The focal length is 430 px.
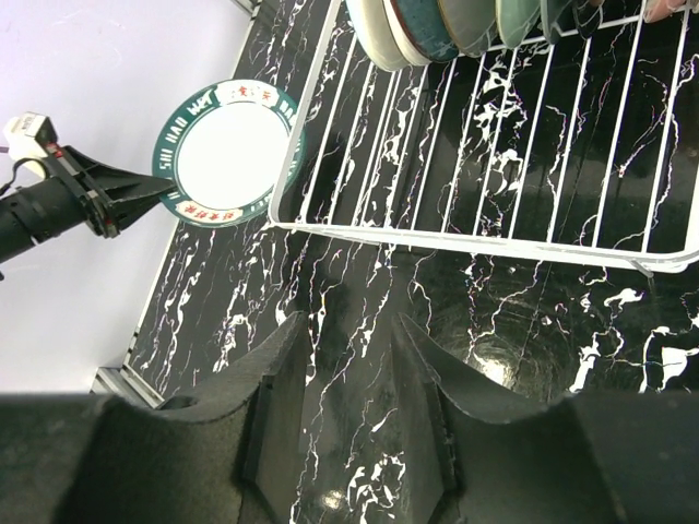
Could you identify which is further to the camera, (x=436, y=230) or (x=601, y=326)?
(x=436, y=230)

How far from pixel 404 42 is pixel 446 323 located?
233 mm

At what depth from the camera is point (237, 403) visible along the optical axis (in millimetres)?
72

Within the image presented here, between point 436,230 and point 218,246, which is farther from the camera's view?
point 218,246

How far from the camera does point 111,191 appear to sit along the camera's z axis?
0.47 meters

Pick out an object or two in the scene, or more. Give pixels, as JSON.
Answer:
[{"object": "rack", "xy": [493, 240]}]

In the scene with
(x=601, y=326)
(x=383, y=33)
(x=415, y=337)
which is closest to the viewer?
(x=415, y=337)

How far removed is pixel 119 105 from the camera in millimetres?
689

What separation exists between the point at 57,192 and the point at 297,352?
454mm

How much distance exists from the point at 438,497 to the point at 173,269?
68.4 cm

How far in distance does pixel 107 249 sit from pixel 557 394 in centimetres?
71.7

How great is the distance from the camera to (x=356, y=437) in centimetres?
39.4

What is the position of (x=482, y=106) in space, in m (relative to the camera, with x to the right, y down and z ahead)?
(0.122, -0.152, 0.403)

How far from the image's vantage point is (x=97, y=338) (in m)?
0.75

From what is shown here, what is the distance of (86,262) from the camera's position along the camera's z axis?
708 mm

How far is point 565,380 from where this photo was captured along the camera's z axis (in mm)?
301

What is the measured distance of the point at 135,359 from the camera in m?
0.68

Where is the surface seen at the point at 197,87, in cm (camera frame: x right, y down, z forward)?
(-28.5, -32.5, 77.3)
